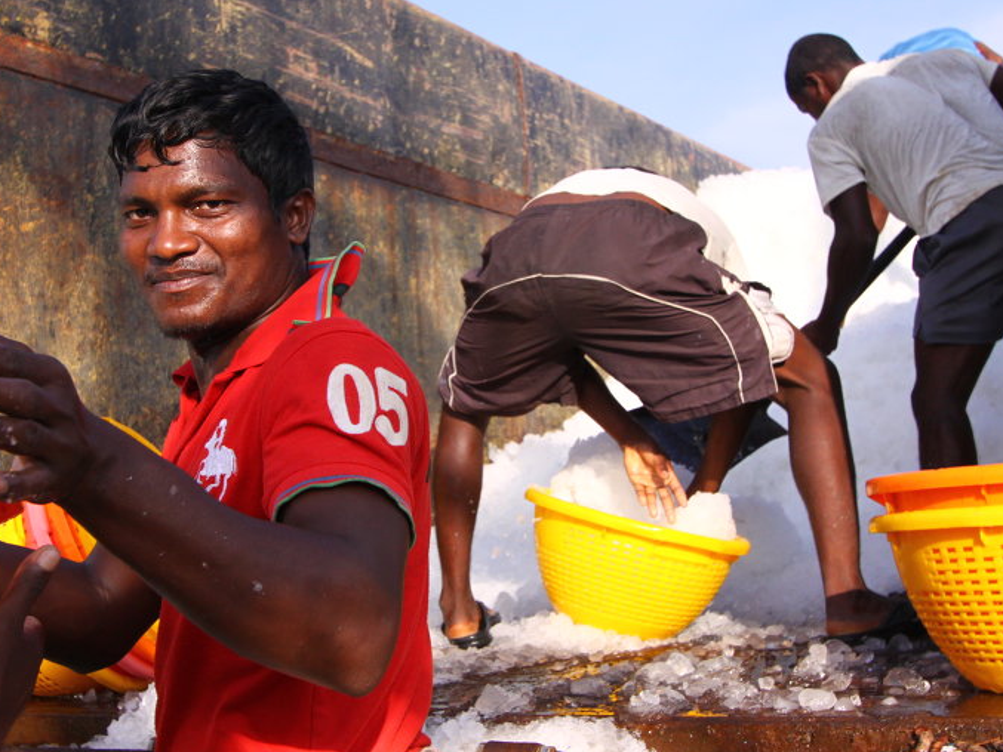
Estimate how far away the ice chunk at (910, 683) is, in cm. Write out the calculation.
Edge pixels: (882, 683), (932, 683)
Physical size ≈ 11.5 cm
Apparent size = 932 - 882 = 50 px
Focal length ≈ 1280 px
Distance from the camera = focal length · physical size / apparent size = 1280 · 11.5 / 50 = 294.4 cm
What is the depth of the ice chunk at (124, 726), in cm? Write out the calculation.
Edge pixels: (84, 744), (152, 744)
Physical size ≈ 15.2 cm
Apparent size = 152 - 84 = 68 px
Distance from the camera = focal length · physical size / apparent size = 1280 · 15.2 / 68 = 286.1 cm
